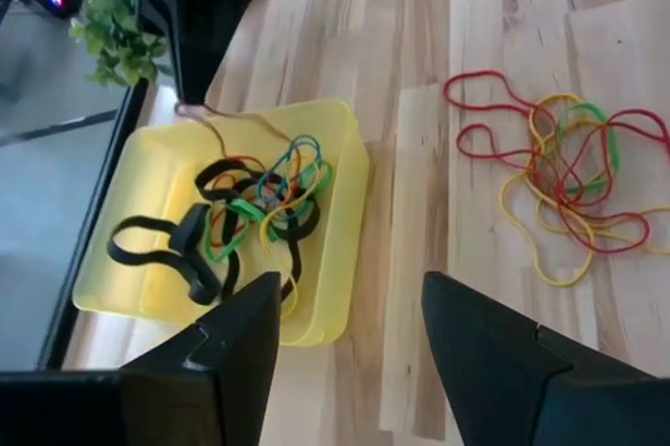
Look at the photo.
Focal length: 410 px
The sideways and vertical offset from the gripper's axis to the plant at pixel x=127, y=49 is 22cm left and 8cm up.
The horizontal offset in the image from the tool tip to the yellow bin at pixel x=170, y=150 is 18cm left.
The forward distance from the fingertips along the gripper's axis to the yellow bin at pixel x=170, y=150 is 34cm.
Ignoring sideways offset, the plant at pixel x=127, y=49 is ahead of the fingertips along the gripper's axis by 37cm.
